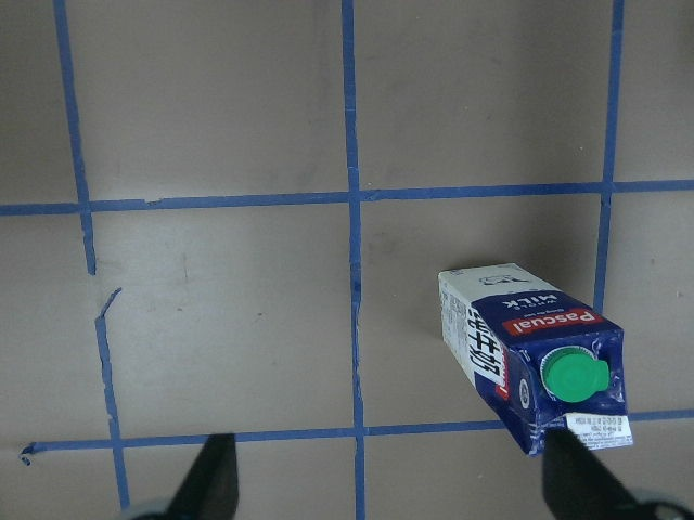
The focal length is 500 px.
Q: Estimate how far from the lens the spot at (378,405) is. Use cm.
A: Its depth is about 50.8 cm.
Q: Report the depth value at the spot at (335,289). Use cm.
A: The depth is 48.1 cm.
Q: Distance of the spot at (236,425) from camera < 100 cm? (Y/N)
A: Y
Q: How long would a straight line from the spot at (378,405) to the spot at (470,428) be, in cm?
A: About 9.9 cm apart.
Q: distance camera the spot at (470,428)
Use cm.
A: About 51.8 cm.
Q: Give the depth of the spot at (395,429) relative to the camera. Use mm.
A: 514 mm or so.
